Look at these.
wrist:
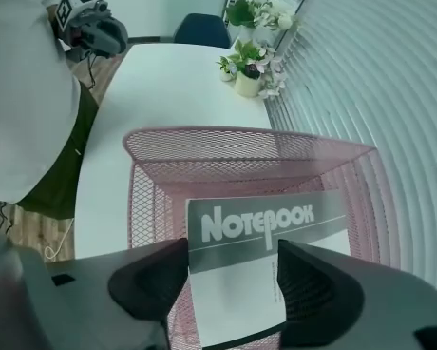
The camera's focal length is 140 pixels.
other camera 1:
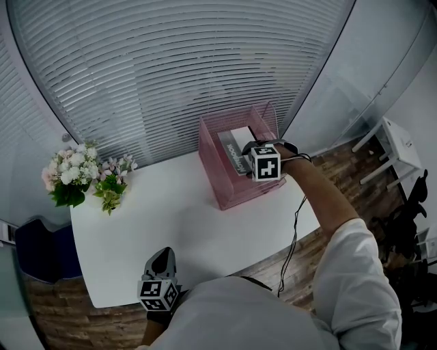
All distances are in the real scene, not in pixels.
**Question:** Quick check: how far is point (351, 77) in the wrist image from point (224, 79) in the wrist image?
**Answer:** ~440mm

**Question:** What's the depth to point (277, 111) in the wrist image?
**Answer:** ~448mm

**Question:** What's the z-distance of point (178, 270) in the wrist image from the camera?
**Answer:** ~81mm

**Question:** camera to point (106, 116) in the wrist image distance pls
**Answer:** ~389mm

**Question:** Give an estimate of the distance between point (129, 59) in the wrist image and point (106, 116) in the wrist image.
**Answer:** ~343mm

